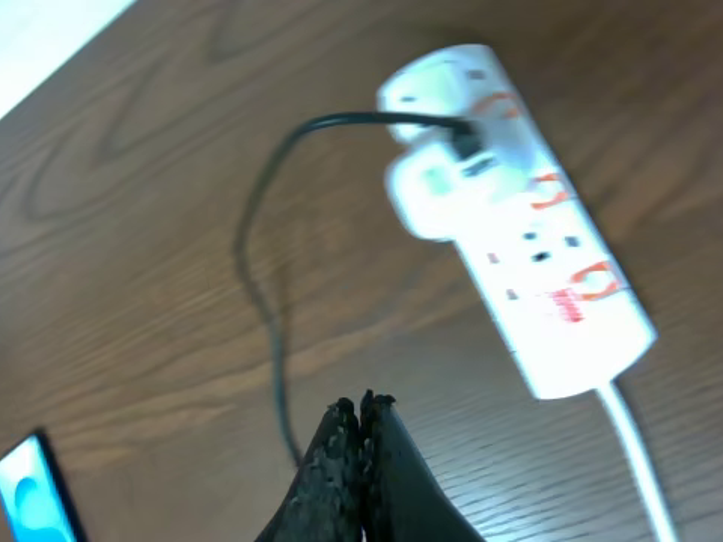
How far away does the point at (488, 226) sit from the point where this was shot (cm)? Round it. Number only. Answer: 27
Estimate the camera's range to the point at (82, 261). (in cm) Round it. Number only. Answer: 42
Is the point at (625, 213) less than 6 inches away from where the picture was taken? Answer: no
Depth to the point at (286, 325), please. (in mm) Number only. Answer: 344
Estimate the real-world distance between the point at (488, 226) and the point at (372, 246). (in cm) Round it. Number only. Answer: 8
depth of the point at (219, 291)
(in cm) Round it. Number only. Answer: 37
